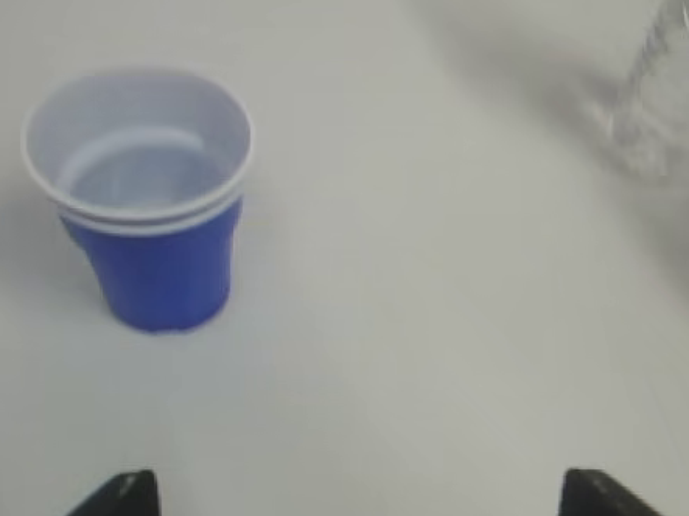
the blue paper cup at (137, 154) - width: 67 mm
